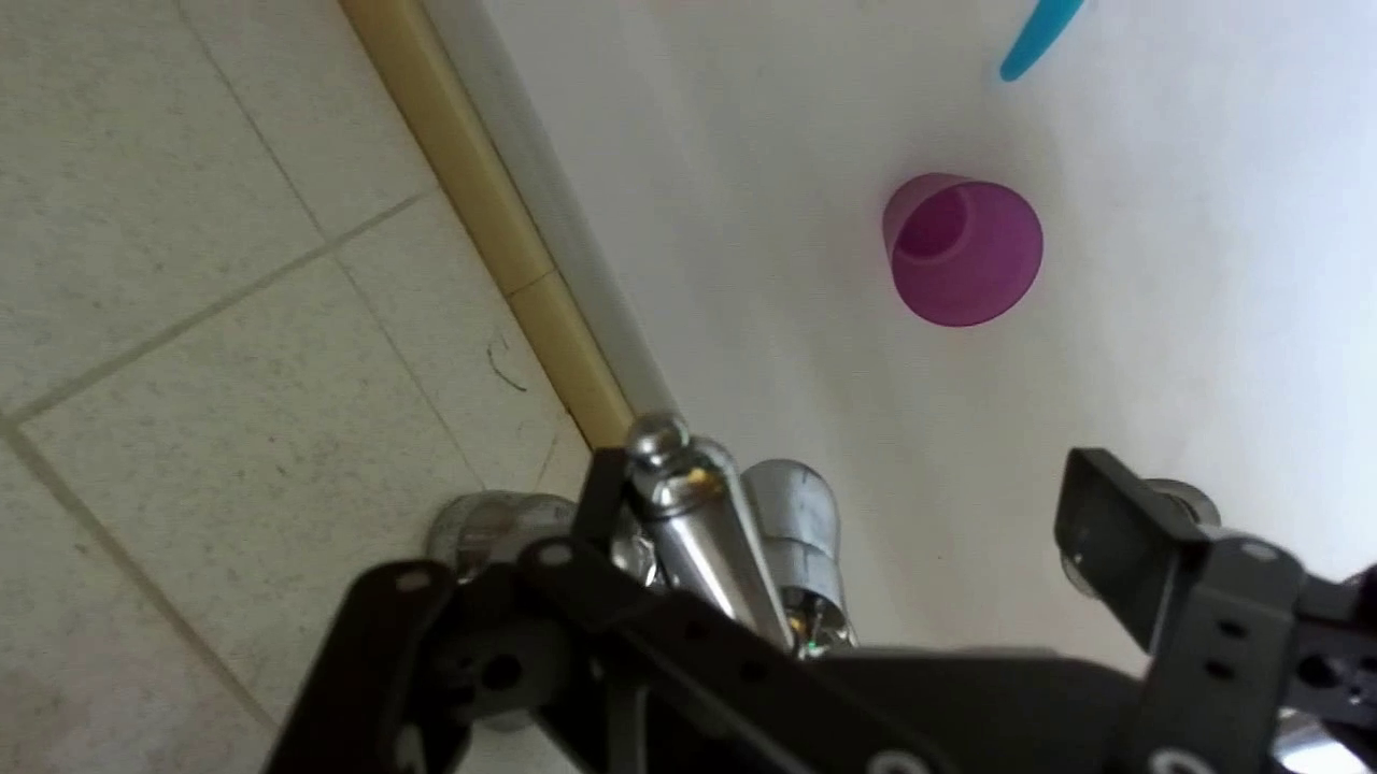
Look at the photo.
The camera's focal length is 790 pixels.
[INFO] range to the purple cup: 40.3 cm
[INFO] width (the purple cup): 8.0 cm
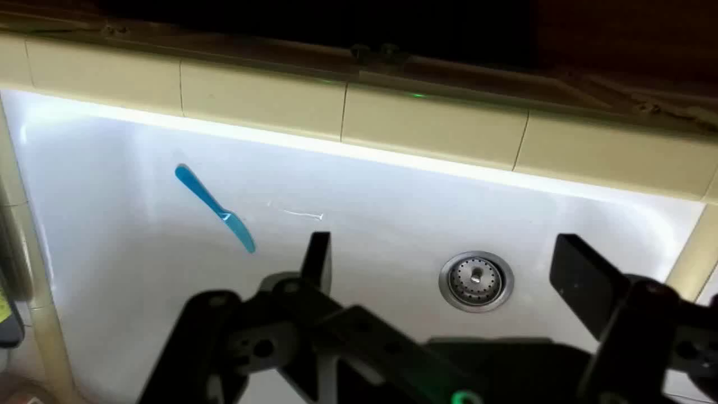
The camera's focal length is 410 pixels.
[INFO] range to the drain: 63.0 cm
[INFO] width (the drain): 11.0 cm
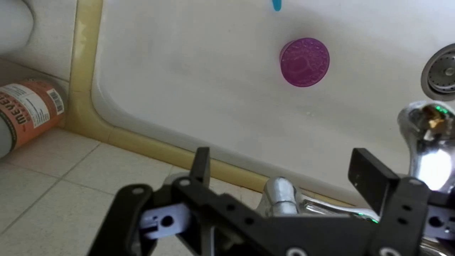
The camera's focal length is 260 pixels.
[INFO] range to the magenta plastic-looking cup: 41.1 cm
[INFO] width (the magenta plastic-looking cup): 7.6 cm
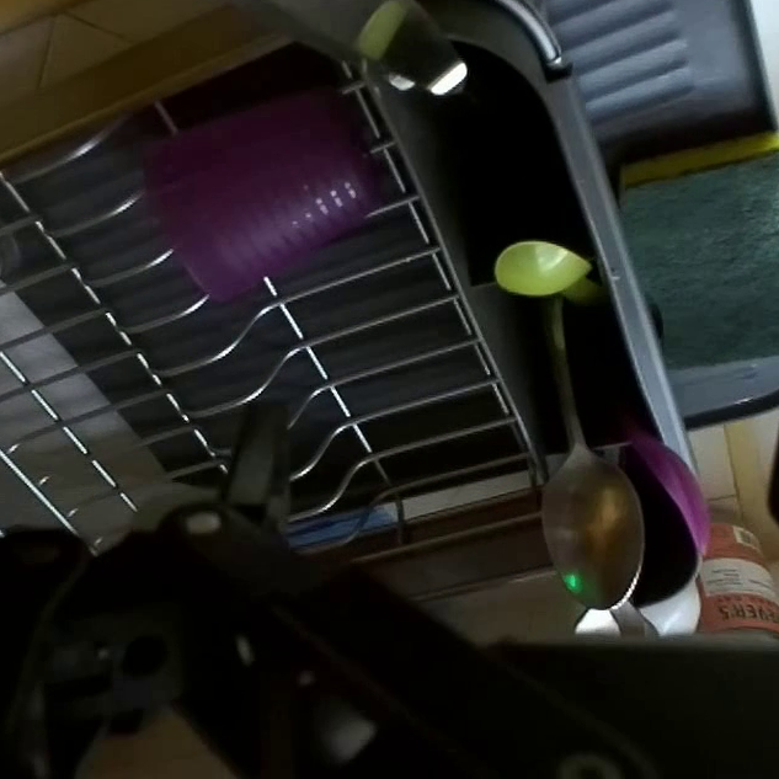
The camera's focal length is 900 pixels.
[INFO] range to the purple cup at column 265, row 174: 36.3 cm
